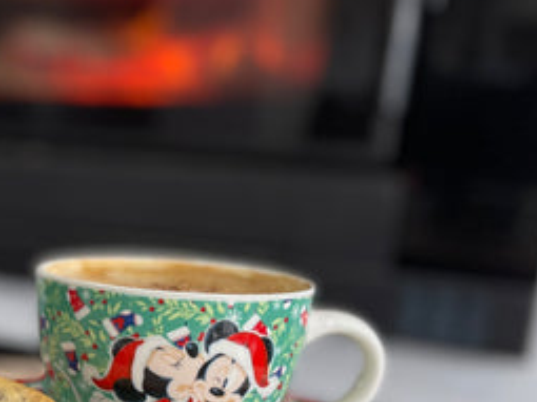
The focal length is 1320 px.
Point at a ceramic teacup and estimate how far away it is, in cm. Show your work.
Position in the image: (188, 365)
Opposite edges: (41, 344), (373, 390)
Size in the image = sqrt((373 - 41)**2 + (390 - 344)**2) = 335 px
Real size ~ 11.7 cm
Depth = focal length * real size / size in the image = 1320 * 11.7 / 335 = 46.1 cm
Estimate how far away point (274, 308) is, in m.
0.448
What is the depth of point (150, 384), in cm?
45.2
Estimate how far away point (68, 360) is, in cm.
46.7
